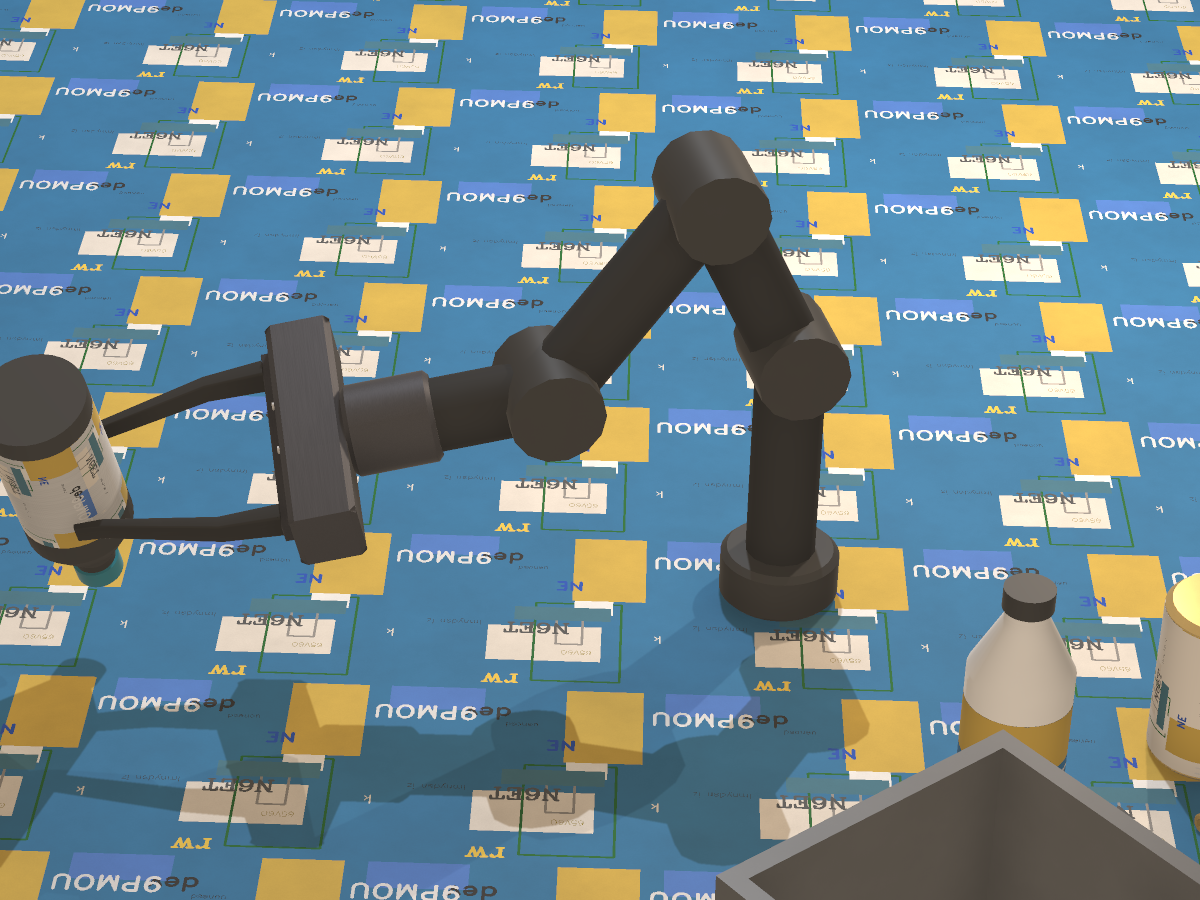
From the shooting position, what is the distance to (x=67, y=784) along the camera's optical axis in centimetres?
190.5

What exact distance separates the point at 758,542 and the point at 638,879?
0.969ft

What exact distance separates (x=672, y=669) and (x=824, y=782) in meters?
0.14

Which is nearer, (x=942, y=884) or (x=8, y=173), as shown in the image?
(x=942, y=884)

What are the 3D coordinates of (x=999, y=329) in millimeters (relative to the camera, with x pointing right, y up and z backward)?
(301, 91, -2392)

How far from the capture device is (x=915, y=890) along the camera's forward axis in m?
1.68

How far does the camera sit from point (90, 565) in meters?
1.96

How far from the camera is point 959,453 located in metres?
2.24

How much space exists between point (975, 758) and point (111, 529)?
55.8cm

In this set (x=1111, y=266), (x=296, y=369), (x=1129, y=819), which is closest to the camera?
(x=1129, y=819)

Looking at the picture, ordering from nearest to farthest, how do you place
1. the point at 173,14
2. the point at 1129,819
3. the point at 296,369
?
the point at 1129,819, the point at 296,369, the point at 173,14

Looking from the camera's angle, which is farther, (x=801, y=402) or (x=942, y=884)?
(x=801, y=402)

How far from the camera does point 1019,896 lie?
1.71 meters

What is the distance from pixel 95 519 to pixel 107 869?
0.22 meters

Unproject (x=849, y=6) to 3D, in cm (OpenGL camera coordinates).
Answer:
(22.7, 40.3, -288.6)

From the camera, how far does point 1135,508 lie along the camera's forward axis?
7.171 feet

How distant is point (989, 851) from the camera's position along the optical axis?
5.612ft

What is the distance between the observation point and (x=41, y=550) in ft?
6.37

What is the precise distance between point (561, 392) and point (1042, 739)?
13.91 inches

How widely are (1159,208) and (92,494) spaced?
1029 mm

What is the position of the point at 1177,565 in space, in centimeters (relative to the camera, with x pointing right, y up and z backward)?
(38.7, -7.7, -212.7)

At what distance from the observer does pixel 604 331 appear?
1911 mm
